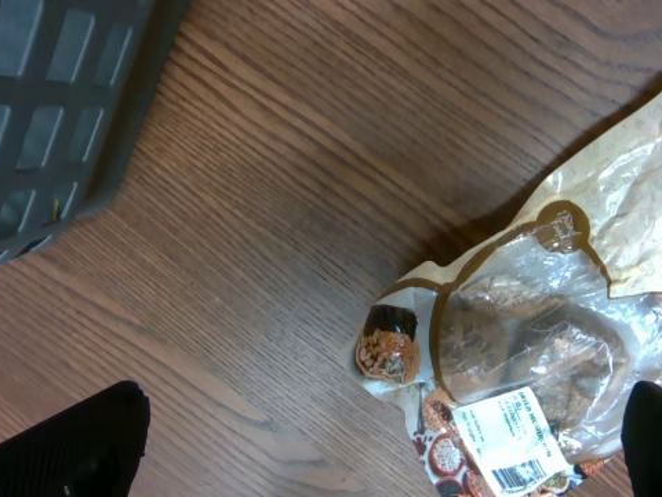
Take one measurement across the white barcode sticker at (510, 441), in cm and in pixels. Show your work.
Physical size ≈ 3.8 cm
Edges: (475, 459), (547, 424)
Size in the image = √((547 - 475)² + (459 - 424)²) = 80 px
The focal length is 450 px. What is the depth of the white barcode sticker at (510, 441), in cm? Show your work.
Depth = focal length · physical size / size in the image = 450 · 3.8 / 80 = 21.4 cm
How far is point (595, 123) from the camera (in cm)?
19.9
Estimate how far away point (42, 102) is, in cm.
16.2
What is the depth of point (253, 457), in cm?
27.6
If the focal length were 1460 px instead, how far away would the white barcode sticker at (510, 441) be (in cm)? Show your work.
Depth = focal length · physical size / size in the image = 1460 · 3.8 / 80 = 69.3 cm
